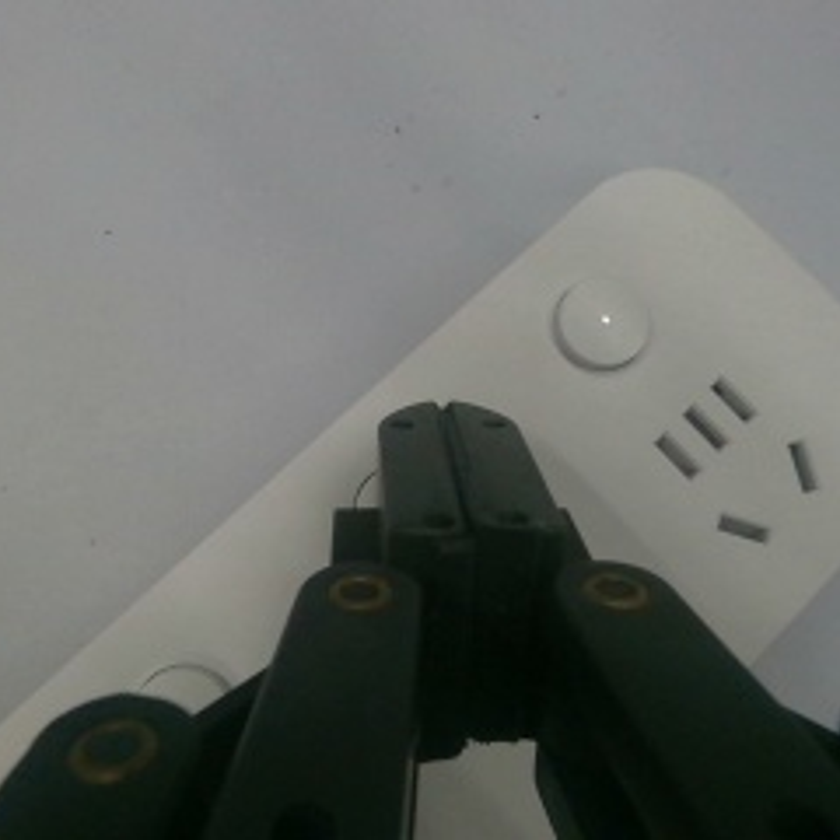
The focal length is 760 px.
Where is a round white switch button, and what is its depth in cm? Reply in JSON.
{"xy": [600, 320], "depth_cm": 11.9}
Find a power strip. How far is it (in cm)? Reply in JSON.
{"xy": [708, 400], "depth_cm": 11.9}
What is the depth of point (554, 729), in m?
0.072
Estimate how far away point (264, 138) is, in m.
0.155
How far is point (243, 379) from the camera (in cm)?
14.6
